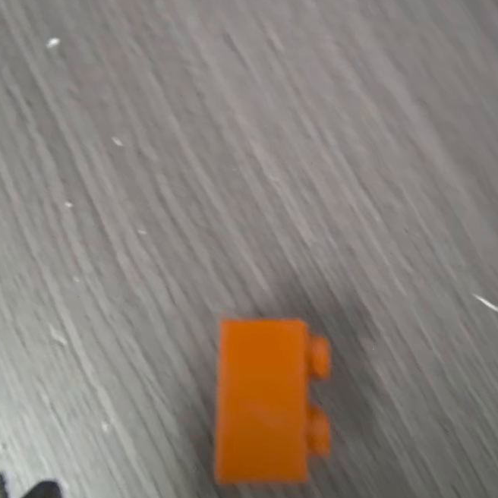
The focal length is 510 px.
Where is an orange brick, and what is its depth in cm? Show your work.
Position in the image: (262, 401)
Edge pixels: (217, 401), (310, 402)
Size in pixels = √((310 − 217)² + (402 − 401)²) = 93 px
True size ≈ 1.9 cm
Depth = focal length × true size ÷ size in pixels = 510 × 1.9 ÷ 93 = 10.4 cm
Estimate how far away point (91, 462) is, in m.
0.132
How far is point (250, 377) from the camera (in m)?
0.108
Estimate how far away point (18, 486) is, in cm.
12.9
